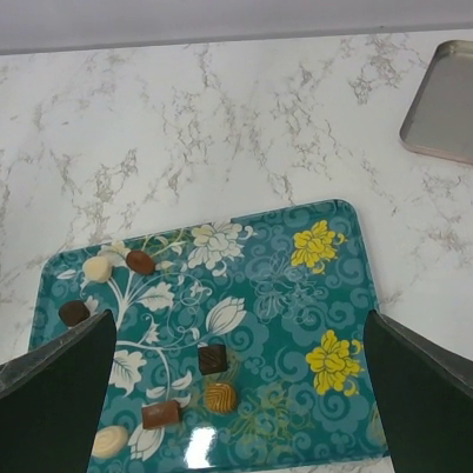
If the gripper's lateral error is its position minus the dark round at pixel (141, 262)'s, with leftward positive in the camera view, is that error positive or negative? -> Negative.
Suppose a camera move to centre the dark round is too small. Which side of centre will the dark round still be on, right or left? -> Left.
